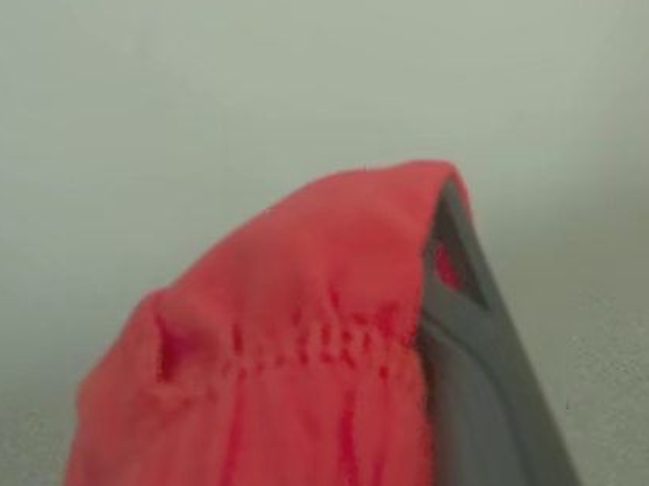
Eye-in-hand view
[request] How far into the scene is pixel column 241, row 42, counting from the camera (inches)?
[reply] 26.4 inches.
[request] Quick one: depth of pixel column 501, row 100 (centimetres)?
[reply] Its depth is about 82.6 centimetres.
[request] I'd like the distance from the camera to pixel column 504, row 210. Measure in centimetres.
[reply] 90.7 centimetres.
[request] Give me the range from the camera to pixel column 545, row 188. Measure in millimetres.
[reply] That's 923 millimetres.
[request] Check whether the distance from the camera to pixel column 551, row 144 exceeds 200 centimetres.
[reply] No
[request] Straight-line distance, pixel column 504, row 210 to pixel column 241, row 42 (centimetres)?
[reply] Roughly 39.4 centimetres in a straight line.
